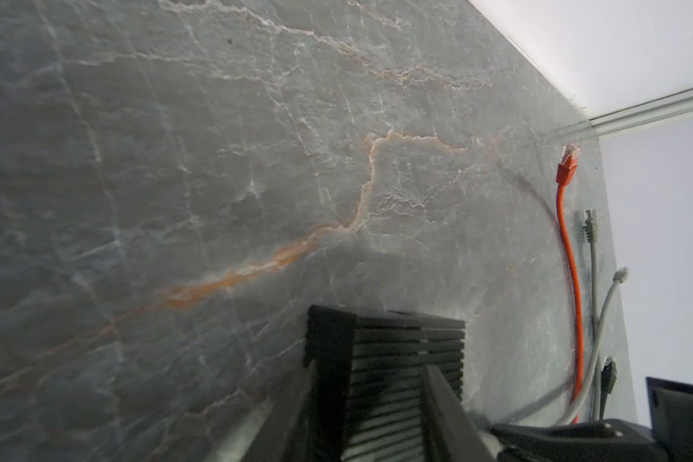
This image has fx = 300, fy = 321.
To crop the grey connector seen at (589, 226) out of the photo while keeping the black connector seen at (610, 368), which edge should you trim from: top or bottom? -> Top
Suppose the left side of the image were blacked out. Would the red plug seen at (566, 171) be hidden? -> No
